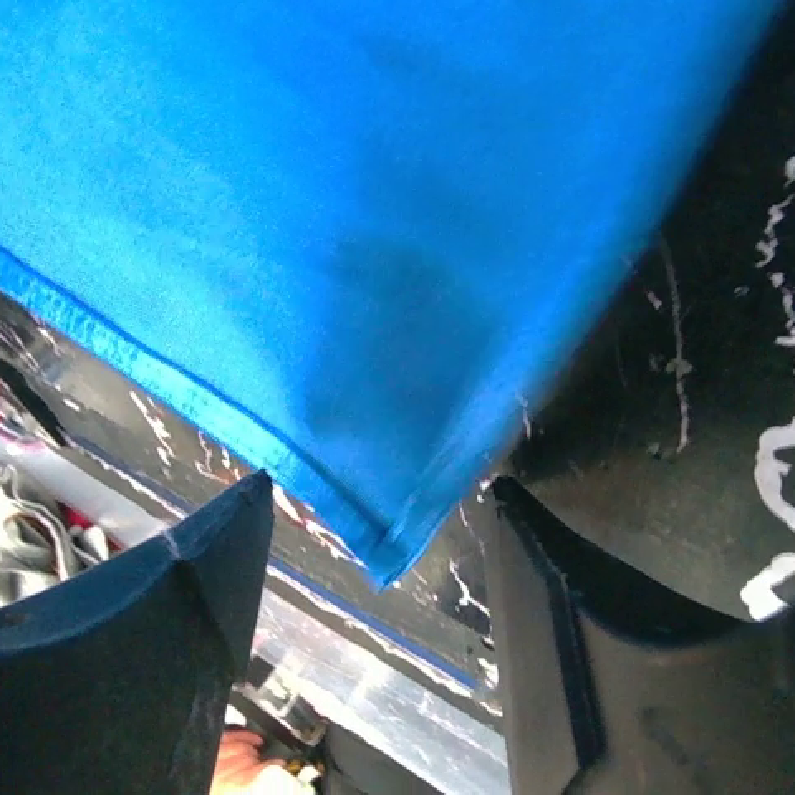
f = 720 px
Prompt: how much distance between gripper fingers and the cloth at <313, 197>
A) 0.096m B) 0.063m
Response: B

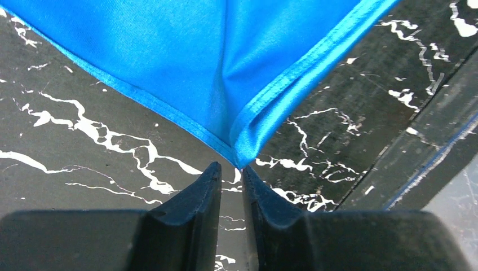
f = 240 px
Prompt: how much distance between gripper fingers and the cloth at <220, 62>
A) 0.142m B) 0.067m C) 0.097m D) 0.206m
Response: B

